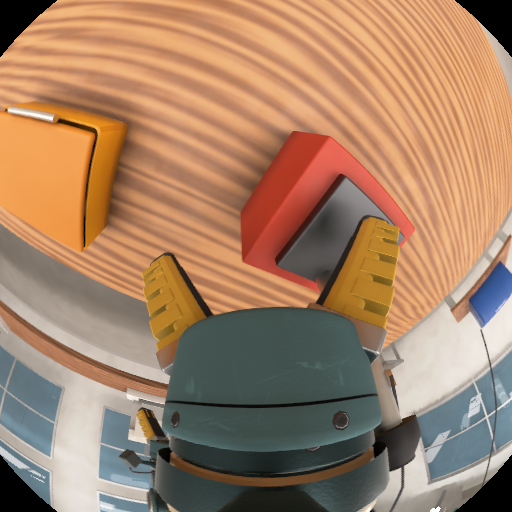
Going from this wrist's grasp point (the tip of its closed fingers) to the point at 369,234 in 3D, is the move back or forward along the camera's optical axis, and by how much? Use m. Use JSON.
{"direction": "back", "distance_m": 0.035}

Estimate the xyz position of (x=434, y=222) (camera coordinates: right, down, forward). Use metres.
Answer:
(0.327, -0.061, 0.248)

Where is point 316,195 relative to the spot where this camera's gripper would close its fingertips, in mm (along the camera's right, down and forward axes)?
(33, -38, 2)

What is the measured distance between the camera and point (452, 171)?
186 millimetres

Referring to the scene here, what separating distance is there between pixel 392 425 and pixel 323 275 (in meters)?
0.115

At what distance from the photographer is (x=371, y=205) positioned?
116mm

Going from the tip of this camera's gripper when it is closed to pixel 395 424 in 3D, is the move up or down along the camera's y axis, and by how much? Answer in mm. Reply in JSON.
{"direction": "down", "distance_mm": 85}

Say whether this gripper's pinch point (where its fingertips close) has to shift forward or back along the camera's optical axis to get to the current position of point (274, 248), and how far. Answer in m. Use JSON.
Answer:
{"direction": "forward", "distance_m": 0.026}

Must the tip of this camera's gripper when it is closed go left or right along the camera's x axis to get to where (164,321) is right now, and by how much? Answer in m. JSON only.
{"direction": "left", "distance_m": 0.044}

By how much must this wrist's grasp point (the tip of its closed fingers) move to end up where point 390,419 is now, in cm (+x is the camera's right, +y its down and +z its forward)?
(6.0, 8.2, -6.3)

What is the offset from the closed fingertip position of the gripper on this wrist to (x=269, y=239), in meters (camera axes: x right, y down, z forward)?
(0.003, -0.010, 0.021)

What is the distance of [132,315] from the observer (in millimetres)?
1531

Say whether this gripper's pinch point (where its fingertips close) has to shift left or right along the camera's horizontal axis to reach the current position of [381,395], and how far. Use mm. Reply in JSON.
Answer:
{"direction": "right", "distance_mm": 58}

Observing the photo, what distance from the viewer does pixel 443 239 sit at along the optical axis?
27.6 cm

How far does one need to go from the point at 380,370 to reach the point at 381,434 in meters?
0.037

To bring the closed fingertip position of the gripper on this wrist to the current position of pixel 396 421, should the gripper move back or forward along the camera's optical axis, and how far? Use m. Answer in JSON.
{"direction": "back", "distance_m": 0.065}

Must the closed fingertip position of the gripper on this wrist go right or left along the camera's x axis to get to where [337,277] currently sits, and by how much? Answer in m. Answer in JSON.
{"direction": "right", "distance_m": 0.026}

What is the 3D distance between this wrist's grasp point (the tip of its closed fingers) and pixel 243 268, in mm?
157

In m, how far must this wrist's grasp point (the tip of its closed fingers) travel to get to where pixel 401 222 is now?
0.127
